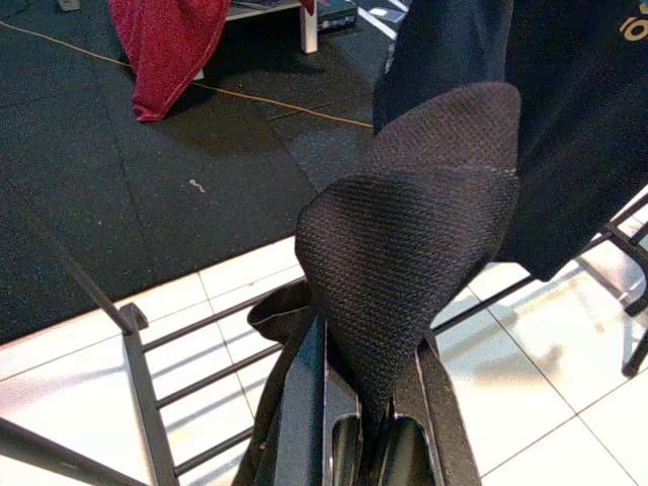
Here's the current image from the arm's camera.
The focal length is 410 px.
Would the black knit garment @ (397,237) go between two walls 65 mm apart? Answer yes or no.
yes
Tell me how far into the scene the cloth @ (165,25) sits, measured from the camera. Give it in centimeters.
about 110.3 cm
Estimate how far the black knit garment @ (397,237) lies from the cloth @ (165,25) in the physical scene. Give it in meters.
about 1.268 m
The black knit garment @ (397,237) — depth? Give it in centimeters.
about 6.9 cm
